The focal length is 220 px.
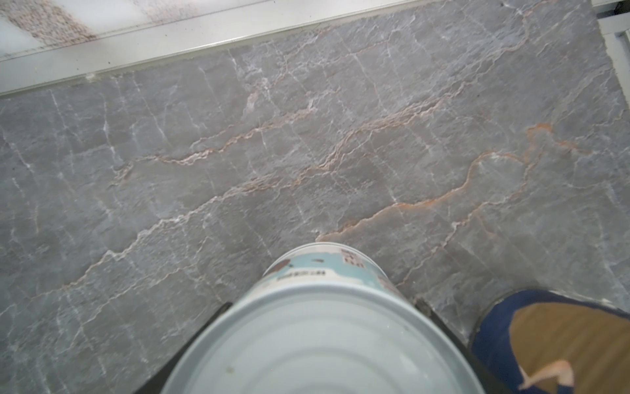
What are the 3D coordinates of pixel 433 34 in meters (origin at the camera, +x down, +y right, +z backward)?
(-0.080, 0.061, -0.124)

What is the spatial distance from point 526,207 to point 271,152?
133 millimetres

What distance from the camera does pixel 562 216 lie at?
112mm

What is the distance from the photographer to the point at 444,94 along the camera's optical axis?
0.120 m

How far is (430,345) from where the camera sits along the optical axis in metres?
0.059

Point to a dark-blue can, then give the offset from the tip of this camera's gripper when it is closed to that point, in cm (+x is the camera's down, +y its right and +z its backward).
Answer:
[562, 340], offset (0.1, 8.7, 1.4)

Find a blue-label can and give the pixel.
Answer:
[317,340]

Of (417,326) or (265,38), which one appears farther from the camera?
(265,38)

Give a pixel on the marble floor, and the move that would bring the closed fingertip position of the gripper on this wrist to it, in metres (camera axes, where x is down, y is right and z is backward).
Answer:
(307,136), offset (-0.076, -0.007, -0.024)

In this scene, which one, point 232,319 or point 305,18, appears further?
point 305,18

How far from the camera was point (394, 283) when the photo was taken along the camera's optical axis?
0.359ft

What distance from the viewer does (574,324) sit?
8.1cm

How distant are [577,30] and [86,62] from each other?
0.961 feet

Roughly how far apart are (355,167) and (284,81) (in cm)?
5.9

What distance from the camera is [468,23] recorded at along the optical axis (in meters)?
0.124

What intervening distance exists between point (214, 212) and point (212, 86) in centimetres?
6.5

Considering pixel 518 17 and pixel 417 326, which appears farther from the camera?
pixel 518 17

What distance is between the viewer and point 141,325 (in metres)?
0.109

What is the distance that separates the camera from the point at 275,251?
0.112 meters

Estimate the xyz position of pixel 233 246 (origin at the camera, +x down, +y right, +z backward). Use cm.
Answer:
(2.7, -4.5, -11.2)
